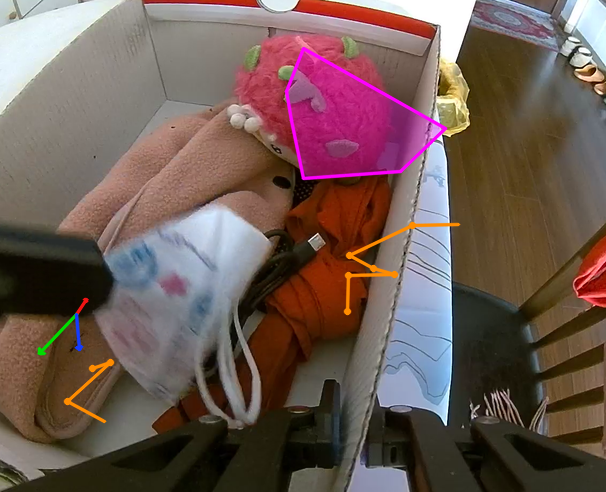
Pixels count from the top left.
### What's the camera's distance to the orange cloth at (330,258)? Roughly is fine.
That's 207 millimeters.

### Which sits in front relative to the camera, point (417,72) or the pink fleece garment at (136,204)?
the pink fleece garment at (136,204)

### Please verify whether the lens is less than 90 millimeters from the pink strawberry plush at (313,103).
No.

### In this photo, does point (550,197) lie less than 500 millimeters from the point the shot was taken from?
No.

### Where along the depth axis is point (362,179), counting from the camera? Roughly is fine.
About 230 millimeters.

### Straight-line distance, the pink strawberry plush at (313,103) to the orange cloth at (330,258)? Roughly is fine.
It comes to 82 millimeters.

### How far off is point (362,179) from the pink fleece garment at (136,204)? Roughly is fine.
It's about 127 millimeters.

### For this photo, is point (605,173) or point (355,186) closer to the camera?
Looks like point (355,186).

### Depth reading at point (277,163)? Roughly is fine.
Approximately 242 millimeters.

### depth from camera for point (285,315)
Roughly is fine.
Maybe 192 millimeters.

